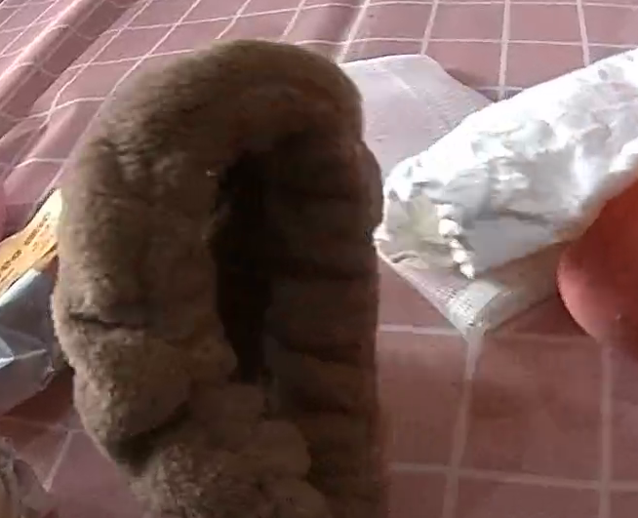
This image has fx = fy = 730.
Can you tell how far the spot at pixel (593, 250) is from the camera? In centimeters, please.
Approximately 17.1 centimeters.
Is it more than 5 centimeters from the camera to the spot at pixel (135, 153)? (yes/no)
Yes.
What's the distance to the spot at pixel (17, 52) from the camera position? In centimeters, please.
Approximately 47.5 centimeters.
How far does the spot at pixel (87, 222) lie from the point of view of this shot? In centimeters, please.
Approximately 11.4 centimeters.
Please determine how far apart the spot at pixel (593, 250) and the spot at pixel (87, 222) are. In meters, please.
Approximately 0.119 meters.
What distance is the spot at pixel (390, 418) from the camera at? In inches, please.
Approximately 7.7 inches.
